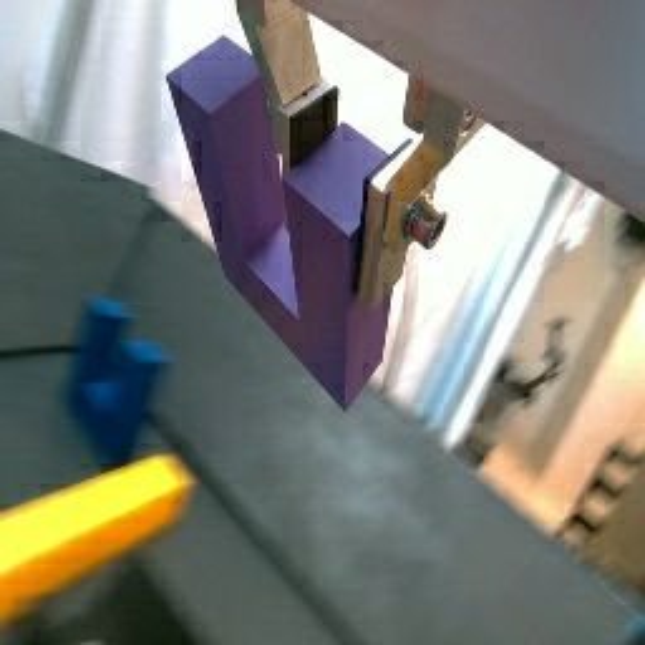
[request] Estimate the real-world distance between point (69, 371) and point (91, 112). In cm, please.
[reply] 66.2
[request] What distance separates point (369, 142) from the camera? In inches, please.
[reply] 5.4
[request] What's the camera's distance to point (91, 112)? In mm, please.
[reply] 939
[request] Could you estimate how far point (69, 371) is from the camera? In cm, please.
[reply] 48.9
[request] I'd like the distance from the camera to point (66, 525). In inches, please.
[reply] 11.5
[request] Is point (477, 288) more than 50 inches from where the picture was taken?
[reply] Nope.
